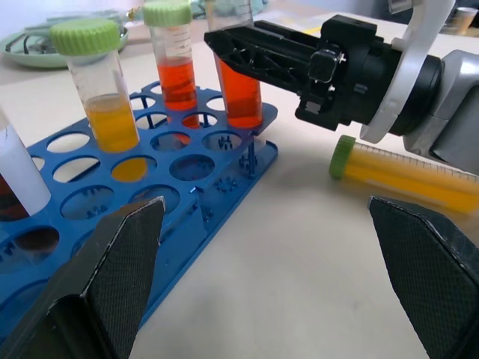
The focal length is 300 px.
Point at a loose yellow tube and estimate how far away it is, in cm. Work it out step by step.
Position in the image: (405, 175)
Edges: (402, 194), (412, 158)
Size in the image = sqrt((412 - 402)^2 + (194 - 158)^2) = 37 px
Real size: about 2.8 cm
Distance from the camera = focal length * real size / size in the image = 300 * 2.8 / 37 = 22.7 cm
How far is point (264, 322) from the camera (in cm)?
15.1
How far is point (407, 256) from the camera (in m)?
0.080
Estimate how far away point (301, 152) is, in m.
0.266
